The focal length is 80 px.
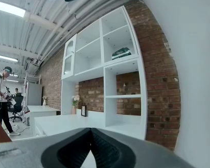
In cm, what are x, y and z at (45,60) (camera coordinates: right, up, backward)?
(-257.3, 109.3, -273.8)

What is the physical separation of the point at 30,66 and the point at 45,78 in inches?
72.47

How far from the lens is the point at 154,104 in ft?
2.238

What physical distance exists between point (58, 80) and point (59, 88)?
0.233m

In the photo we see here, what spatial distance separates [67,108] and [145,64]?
117.0cm

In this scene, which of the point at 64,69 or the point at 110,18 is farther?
the point at 64,69

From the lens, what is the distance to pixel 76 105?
3.795 ft

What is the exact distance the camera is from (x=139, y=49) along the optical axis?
0.525 metres

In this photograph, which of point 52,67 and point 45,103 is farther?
point 52,67

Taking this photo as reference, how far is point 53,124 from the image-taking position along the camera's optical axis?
53.2 centimetres

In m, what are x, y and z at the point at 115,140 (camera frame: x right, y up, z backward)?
(0.013, -0.059, -0.070)

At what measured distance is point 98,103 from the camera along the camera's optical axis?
1.017 metres

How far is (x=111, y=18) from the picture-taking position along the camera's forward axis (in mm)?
797

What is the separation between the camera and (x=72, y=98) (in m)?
1.129

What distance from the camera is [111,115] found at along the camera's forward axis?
0.658 m

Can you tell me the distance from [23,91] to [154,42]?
4166 millimetres

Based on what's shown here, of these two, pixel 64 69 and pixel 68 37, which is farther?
pixel 68 37

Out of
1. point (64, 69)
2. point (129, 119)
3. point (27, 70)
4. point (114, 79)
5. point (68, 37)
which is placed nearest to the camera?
point (129, 119)

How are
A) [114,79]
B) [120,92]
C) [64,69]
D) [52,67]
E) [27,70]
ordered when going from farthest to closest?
[27,70] → [52,67] → [64,69] → [120,92] → [114,79]

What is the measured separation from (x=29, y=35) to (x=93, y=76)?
2920mm

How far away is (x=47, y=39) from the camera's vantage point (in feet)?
5.303

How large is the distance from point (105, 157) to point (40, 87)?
131.90 inches

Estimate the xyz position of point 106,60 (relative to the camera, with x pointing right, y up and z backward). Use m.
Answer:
(0.017, 0.211, -0.701)
